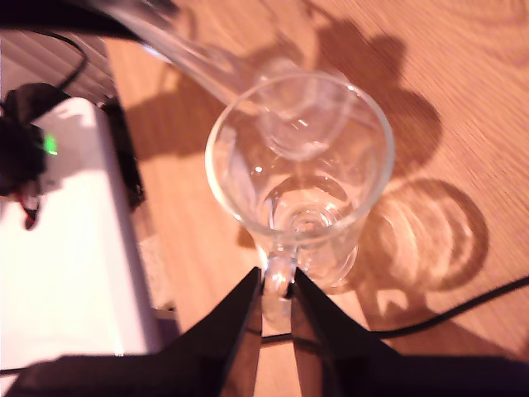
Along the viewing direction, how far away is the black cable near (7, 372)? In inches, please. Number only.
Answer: 12.0
